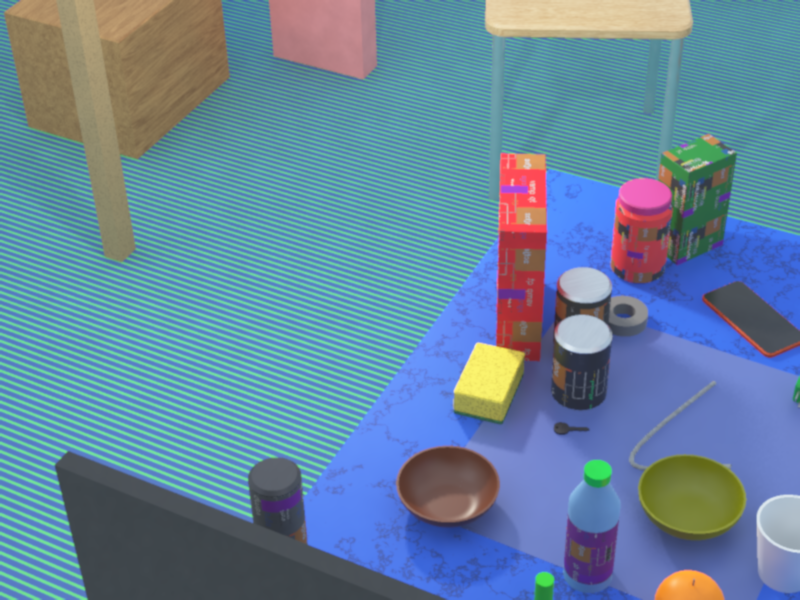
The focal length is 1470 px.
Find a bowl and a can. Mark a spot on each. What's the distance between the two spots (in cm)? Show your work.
Bowl: pixel (691, 496), depth: about 181.6 cm
Can: pixel (581, 362), depth: about 188.0 cm
Offset in the image plane: about 20.7 cm
Depth offset = 188.0 - 181.6 = 6.4 cm
Straight-line distance = sqrt(offset in the image plane^2 + depth offset^2) = sqrt(20.7^2 + 6.4^2) = 21.7 cm
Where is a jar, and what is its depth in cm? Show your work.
Location: (641, 231)
Edges: (636, 283), (647, 179)
Size in pixels = sqrt((647 - 636)^2 + (283 - 179)^2) = 105 px
True size: about 15.3 cm
Depth = focal length * true size / size in pixels = 1470 * 15.3 / 105 = 214.2 cm
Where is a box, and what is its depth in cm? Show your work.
Location: (697, 195)
Edges: (682, 262), (701, 137)
Size in pixels = sqrt((701 - 682)^2 + (262 - 137)^2) = 126 px
True size: about 18.5 cm
Depth = focal length * true size / size in pixels = 1470 * 18.5 / 126 = 215.8 cm
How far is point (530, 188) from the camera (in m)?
1.946
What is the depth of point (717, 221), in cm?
216.4
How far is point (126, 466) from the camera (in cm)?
278.2
